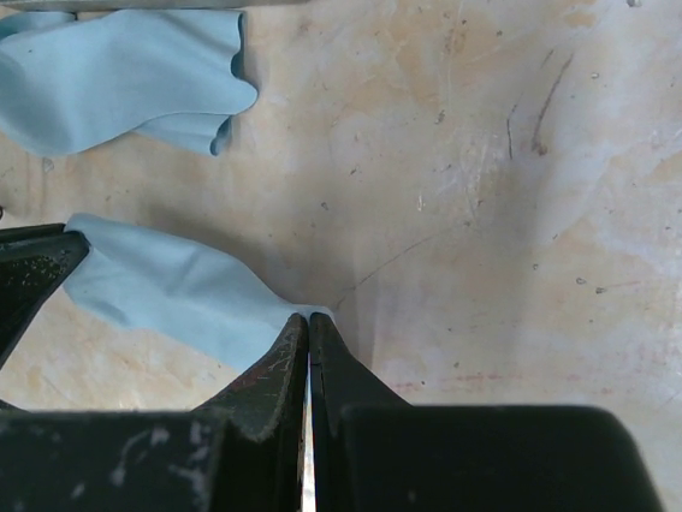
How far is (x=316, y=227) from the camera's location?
0.17 metres

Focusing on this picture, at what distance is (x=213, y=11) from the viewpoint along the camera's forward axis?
0.17m

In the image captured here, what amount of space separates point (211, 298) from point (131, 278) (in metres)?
0.04

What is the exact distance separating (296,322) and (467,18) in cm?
10.1

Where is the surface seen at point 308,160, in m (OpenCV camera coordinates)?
(-0.012, -0.034, 0.170)

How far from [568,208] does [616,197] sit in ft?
0.04

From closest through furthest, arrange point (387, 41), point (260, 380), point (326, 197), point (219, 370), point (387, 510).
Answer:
point (387, 510), point (260, 380), point (387, 41), point (326, 197), point (219, 370)

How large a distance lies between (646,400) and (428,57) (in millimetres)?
120

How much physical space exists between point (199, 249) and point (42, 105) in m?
0.11

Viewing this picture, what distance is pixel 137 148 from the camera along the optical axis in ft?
0.68

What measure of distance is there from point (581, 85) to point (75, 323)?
263mm

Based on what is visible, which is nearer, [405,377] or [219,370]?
[405,377]

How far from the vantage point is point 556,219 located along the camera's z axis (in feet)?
0.45

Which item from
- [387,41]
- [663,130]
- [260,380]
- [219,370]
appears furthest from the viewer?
[219,370]

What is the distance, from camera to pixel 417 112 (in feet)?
0.49

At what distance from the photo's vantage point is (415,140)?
0.497 feet

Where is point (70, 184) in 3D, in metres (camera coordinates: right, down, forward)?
(-0.138, -0.036, 0.234)

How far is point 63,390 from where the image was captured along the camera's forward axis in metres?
0.28

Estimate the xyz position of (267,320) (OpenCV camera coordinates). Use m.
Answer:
(-0.027, 0.023, 0.170)

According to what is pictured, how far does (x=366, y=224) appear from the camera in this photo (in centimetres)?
16.5

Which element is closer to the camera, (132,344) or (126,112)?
(126,112)

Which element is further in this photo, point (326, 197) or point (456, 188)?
point (326, 197)

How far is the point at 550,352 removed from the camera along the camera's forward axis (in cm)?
14.7
